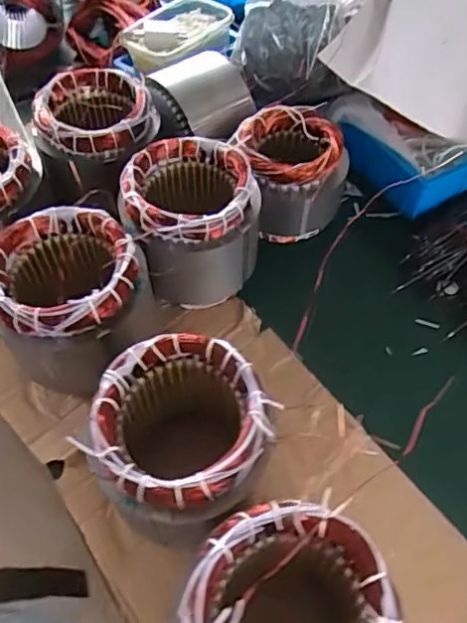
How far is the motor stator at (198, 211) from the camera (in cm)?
64.5
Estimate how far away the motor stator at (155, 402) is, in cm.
49.7
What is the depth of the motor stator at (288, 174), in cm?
72.5
